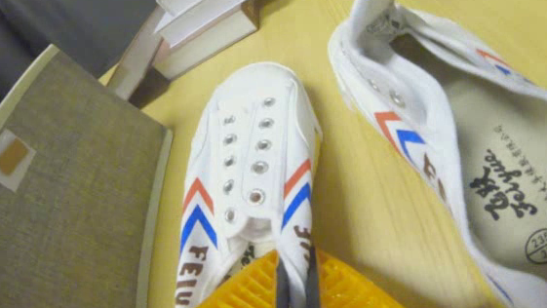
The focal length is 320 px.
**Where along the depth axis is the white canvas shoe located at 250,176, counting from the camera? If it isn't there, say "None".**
16.7 cm

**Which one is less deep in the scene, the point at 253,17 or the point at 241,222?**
the point at 241,222

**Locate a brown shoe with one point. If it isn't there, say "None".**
None

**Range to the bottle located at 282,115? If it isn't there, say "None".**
None

